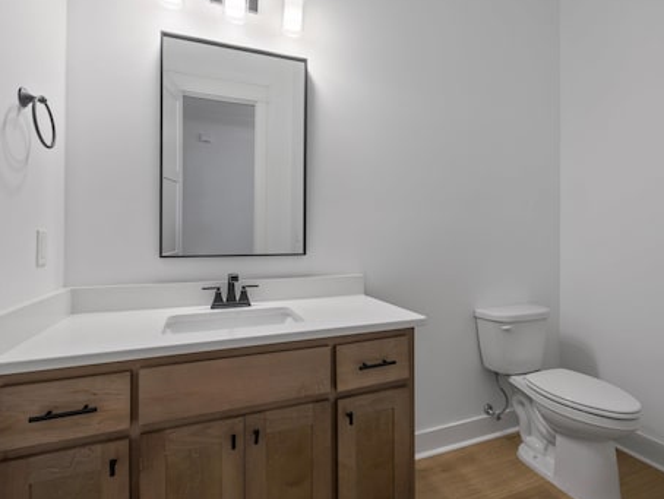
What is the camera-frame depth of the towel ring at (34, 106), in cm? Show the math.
Opposite edges: (19, 87), (54, 147)
True size parallel to the image plane ≈ 20.6 cm
Apparent size = √((54 - 19)² + (147 - 87)²) = 69 px
Focal length ≈ 380 px
Depth = focal length × true size / apparent size = 380 × 20.6 / 69 = 113.4 cm
